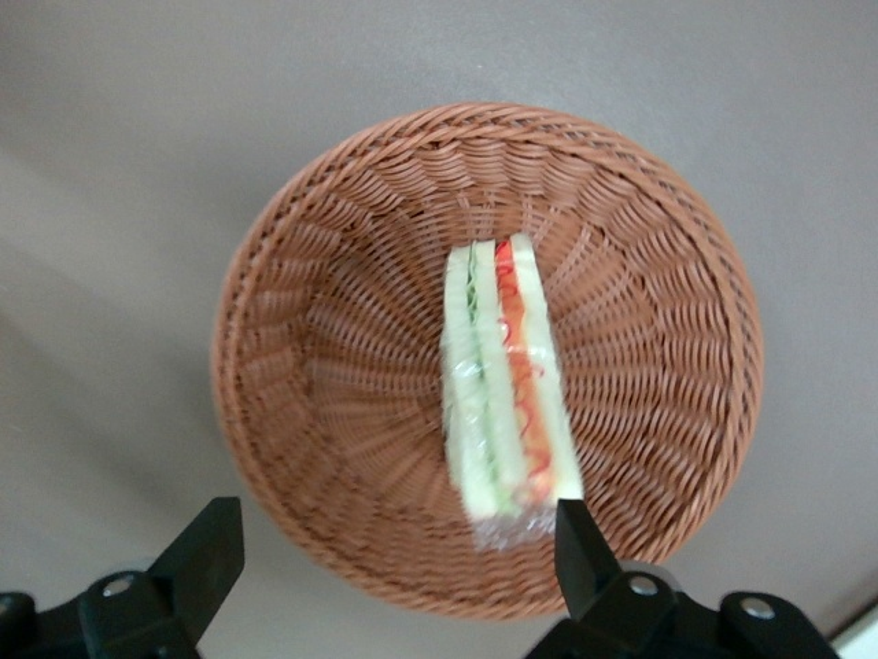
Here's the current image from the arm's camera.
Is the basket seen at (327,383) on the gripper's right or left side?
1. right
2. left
2
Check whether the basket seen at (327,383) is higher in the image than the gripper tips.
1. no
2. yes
2
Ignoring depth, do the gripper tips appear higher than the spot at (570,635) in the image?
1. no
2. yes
2
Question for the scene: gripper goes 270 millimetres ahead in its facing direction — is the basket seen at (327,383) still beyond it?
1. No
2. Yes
1
